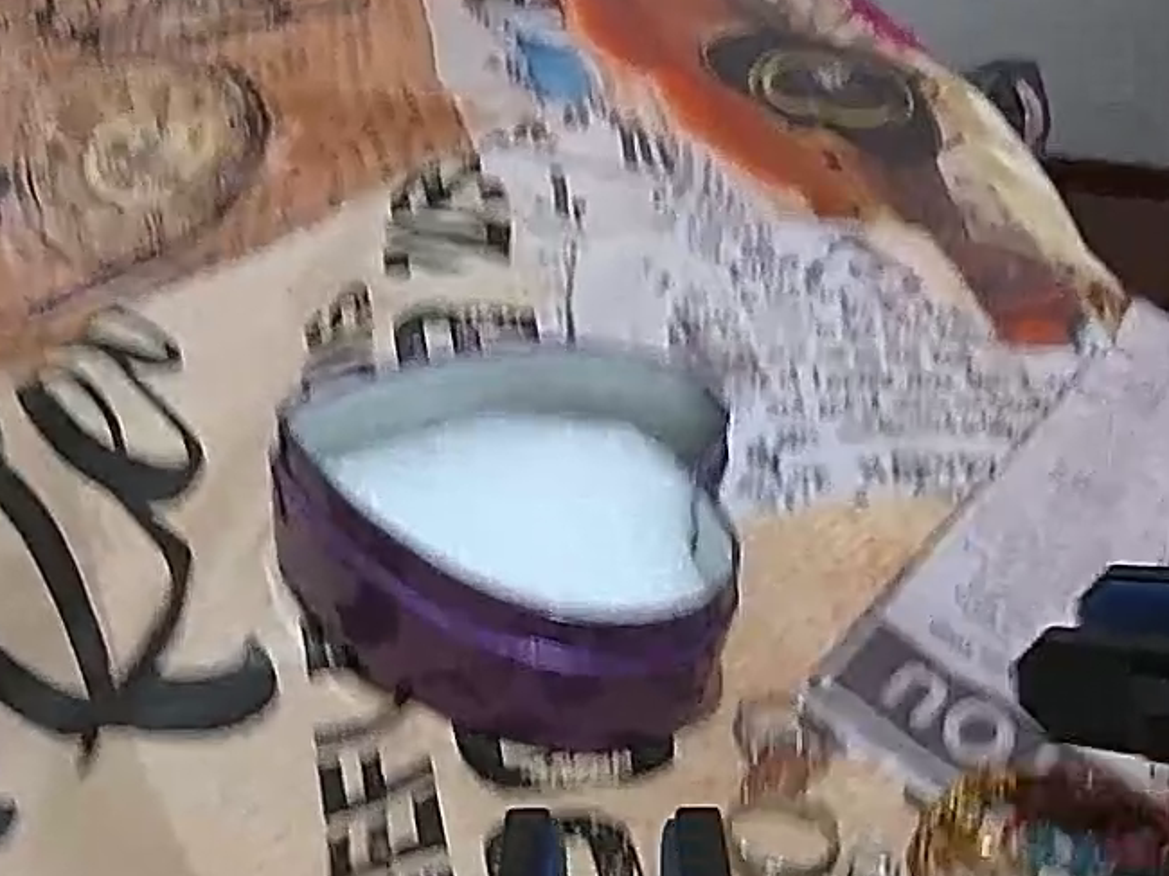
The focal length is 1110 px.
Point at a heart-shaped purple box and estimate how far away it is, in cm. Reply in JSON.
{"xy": [511, 670], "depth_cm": 19.5}
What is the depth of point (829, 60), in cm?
67.0
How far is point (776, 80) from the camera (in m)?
0.655
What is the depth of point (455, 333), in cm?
29.1
